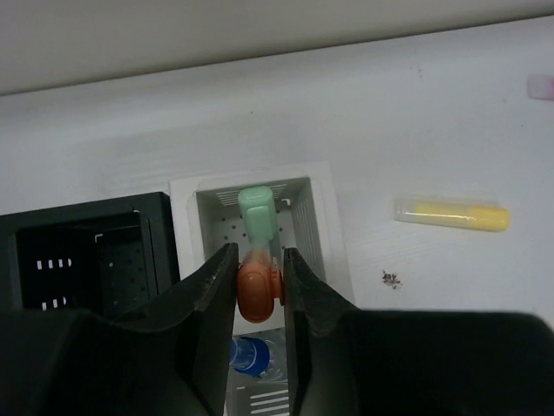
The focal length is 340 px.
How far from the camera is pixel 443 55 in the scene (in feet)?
1.252

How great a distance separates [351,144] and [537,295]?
255 millimetres

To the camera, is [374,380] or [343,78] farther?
[343,78]

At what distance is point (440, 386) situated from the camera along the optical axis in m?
0.030

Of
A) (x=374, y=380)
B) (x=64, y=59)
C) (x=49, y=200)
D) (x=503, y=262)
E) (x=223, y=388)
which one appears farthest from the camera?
(x=503, y=262)

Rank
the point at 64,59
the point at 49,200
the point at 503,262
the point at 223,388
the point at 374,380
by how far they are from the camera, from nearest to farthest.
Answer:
the point at 374,380 → the point at 223,388 → the point at 64,59 → the point at 49,200 → the point at 503,262

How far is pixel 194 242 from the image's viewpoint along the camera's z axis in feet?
0.691

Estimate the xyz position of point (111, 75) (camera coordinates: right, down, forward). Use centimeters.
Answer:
(-16.7, -13.4, 34.1)

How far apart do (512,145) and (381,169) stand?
15.4 centimetres

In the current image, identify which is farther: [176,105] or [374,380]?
[176,105]

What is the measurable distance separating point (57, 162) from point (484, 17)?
485mm

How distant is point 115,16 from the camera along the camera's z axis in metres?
0.267

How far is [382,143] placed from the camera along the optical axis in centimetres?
36.5

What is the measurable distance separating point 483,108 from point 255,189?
30.7cm

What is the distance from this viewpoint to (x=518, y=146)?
377 millimetres

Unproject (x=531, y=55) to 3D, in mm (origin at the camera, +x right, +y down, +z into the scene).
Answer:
(290, -173, 390)

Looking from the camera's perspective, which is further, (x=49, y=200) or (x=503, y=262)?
(x=503, y=262)

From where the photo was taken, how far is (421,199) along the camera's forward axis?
36.2cm

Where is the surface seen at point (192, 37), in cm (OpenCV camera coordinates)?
(-7.8, -15.6, 31.1)

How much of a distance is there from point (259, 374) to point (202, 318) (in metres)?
0.166

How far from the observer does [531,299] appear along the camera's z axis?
1.177 feet

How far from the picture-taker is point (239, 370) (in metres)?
0.210

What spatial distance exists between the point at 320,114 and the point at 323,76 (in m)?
0.043
